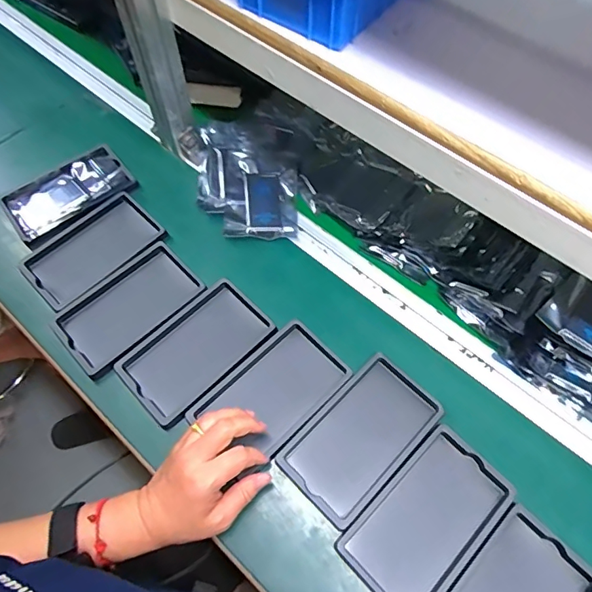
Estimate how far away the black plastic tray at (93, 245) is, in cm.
58.0
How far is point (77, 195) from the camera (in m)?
0.616
